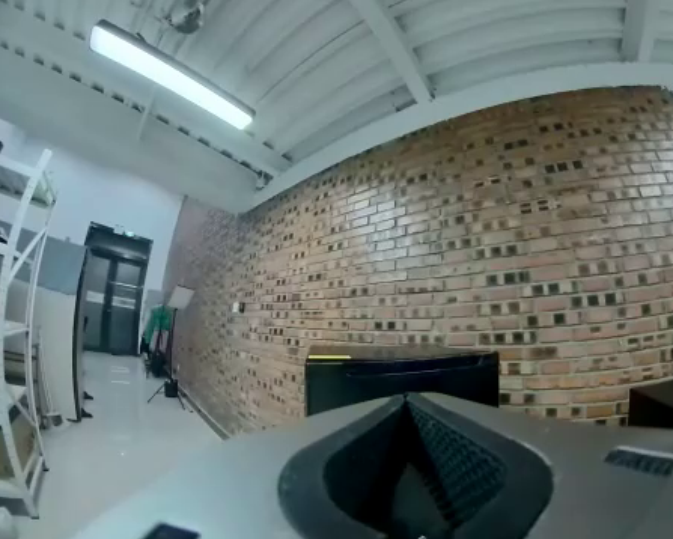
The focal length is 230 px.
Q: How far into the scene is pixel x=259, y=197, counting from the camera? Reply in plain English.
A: In camera coordinates, pixel x=259, y=197 has a depth of 244.3 cm.
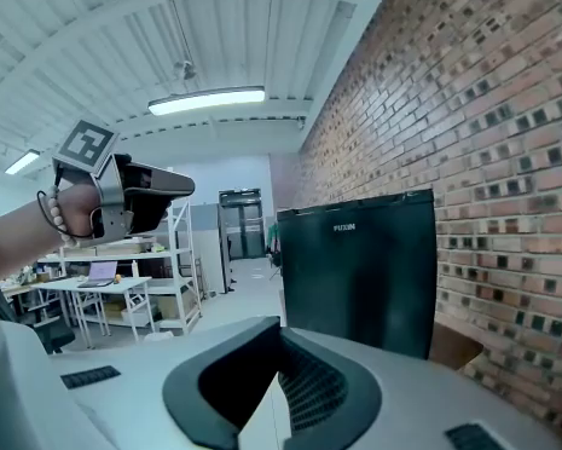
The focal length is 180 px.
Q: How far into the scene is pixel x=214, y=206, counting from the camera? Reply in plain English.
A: In camera coordinates, pixel x=214, y=206 has a depth of 341.6 cm.
